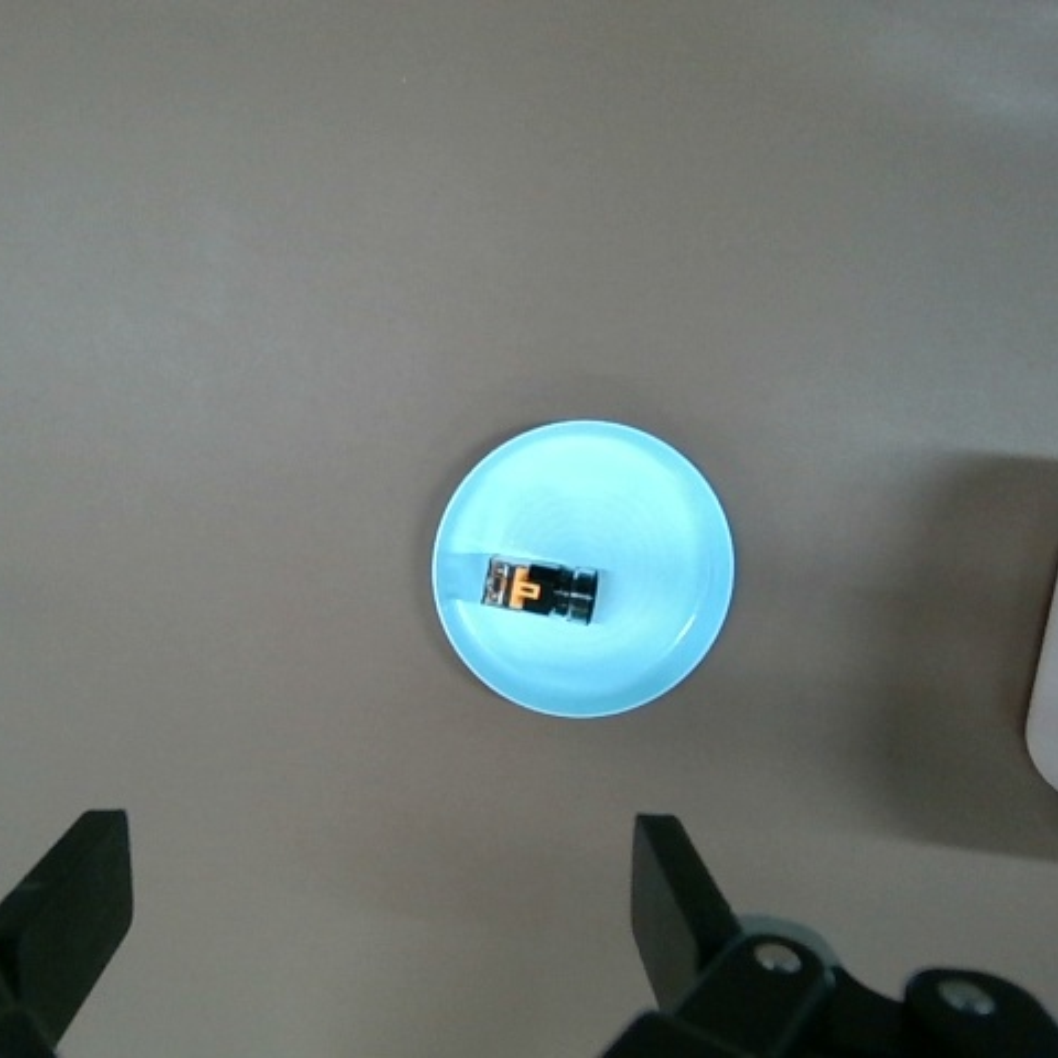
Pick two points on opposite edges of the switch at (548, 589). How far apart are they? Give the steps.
Real size ~ 6.4 cm
Endpoints: (487, 580), (593, 597)
Size in the image = sqrt((593 - 487)**2 + (597 - 580)**2) = 107 px
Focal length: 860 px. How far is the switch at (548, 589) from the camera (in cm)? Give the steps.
Distance from the camera = focal length * real size / size in the image = 860 * 6.4 / 107 = 51.4 cm
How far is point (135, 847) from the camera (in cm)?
57.7
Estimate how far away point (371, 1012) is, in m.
0.58
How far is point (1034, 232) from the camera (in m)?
0.52
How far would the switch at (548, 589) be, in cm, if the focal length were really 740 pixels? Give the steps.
Distance from the camera = focal length * real size / size in the image = 740 * 6.4 / 107 = 44.3 cm
